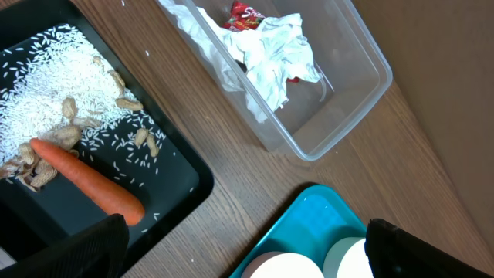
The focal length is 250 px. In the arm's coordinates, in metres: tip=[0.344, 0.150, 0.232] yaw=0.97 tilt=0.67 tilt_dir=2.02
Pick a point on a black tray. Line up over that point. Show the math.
Black tray: at (47, 215)
Where the gripper would land: (176, 186)
Gap right in the image ≈ -0.132 m
Gap up in the image ≈ -0.031 m
Image right, in the arm's axes = (cos(yaw), sin(yaw)) = (cos(0.97), sin(0.97)) = (0.565, 0.825)
Image up, in the arm's axes = (-sin(yaw), cos(yaw)) = (-0.825, 0.565)
Move = gap right · image right + gap up · image up = -0.132 · (0.565, 0.825) + (-0.031) · (-0.825, 0.565) = (-0.049, -0.126) m
Goal = tip + move = (0.344, 0.150) + (-0.049, -0.126) = (0.295, 0.024) m
Length of the move = √((-0.049)² + (-0.126)²) = 0.135 m
Lined up already (within 0.02 m)? 0.135 ≥ 0.02, so no
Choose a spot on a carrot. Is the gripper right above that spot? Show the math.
Carrot: at (113, 199)
Where the gripper would land: (176, 186)
Gap right in the image ≈ -0.067 m
Gap up in the image ≈ -0.012 m
Image right, in the arm's axes = (cos(yaw), sin(yaw)) = (cos(0.97), sin(0.97)) = (0.565, 0.825)
Image up, in the arm's axes = (-sin(yaw), cos(yaw)) = (-0.825, 0.565)
Move = gap right · image right + gap up · image up = -0.067 · (0.565, 0.825) + (-0.012) · (-0.825, 0.565) = (-0.028, -0.062) m
Goal = tip + move = (0.344, 0.150) + (-0.028, -0.062) = (0.316, 0.088) m
Length of the move = √((-0.028)² + (-0.062)²) = 0.068 m
Lined up (within 0.02 m)? 0.068 ≥ 0.02, so no
